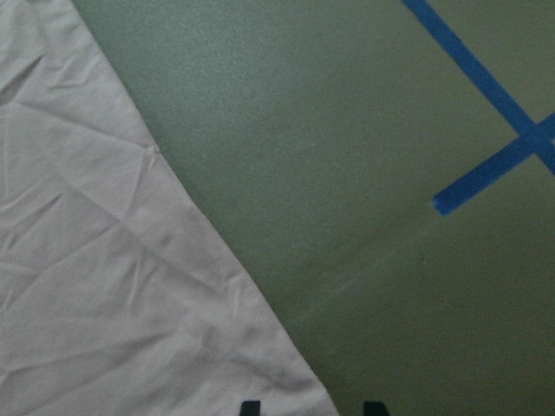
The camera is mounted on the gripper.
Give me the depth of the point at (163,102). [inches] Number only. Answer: 8
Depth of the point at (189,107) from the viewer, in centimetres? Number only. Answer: 19
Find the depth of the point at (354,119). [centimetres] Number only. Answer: 19
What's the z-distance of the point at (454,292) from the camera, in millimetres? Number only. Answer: 170
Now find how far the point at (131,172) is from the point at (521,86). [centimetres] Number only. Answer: 19
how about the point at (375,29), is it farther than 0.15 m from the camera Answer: Yep
